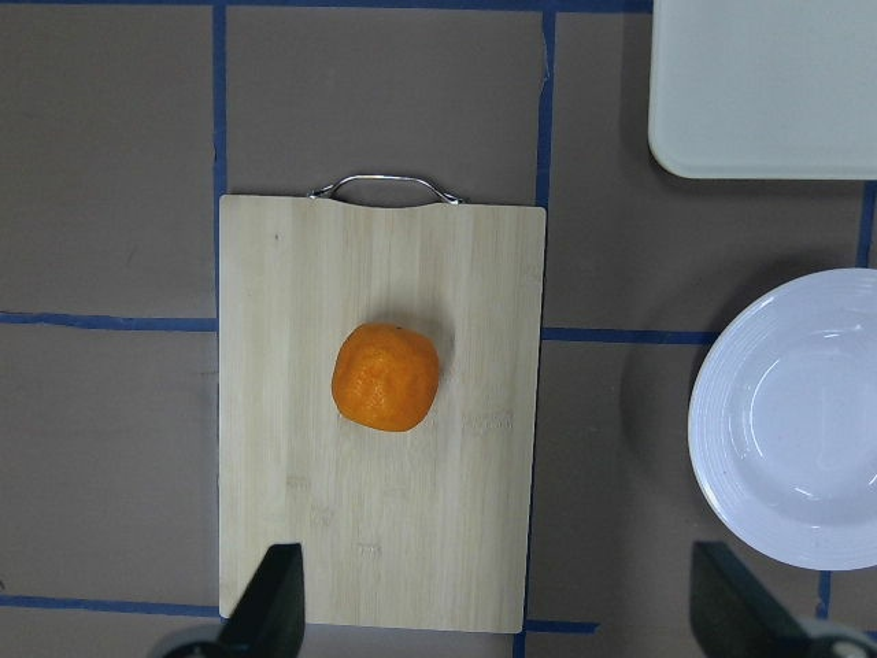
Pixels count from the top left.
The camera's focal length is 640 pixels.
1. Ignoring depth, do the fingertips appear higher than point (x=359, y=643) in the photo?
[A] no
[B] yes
[B]
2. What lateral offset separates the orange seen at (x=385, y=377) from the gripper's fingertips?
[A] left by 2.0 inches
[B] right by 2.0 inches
[A]
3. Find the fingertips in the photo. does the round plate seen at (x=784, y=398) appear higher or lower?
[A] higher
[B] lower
[A]
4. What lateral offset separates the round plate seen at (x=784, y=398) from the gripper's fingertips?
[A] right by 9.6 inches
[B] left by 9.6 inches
[A]
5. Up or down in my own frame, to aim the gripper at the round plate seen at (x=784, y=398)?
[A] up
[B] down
[B]
